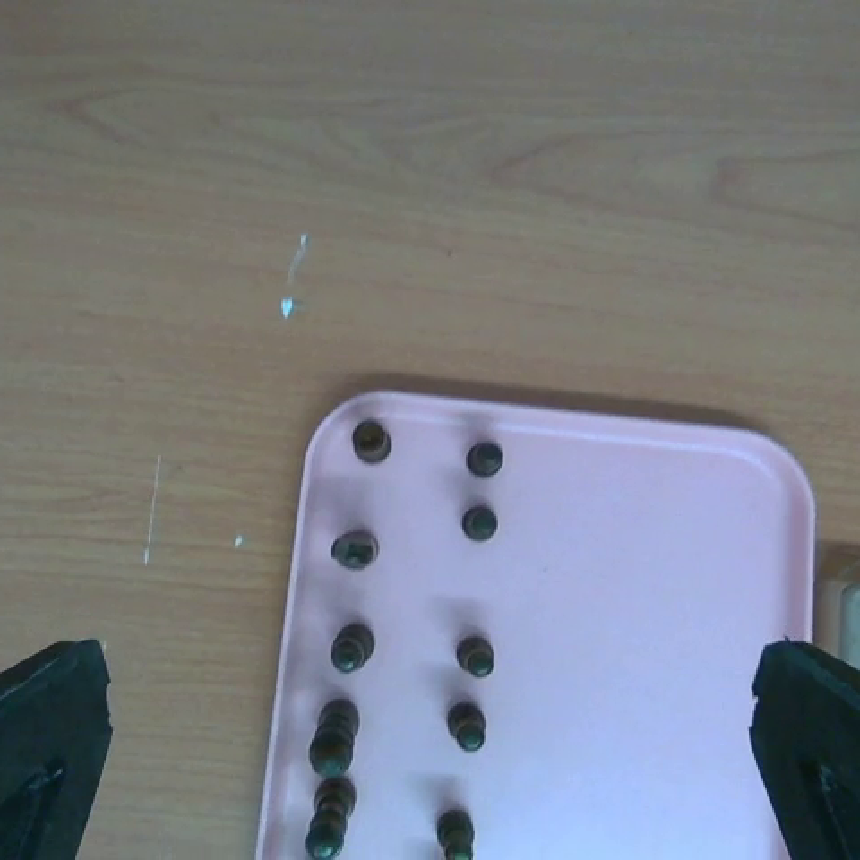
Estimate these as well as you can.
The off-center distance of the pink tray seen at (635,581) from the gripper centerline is 8.9 centimeters to the right.
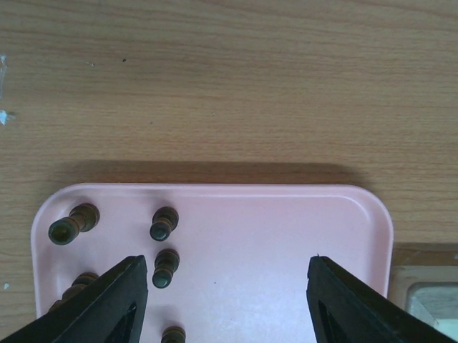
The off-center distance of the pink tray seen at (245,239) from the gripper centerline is 1.1 centimeters to the right.
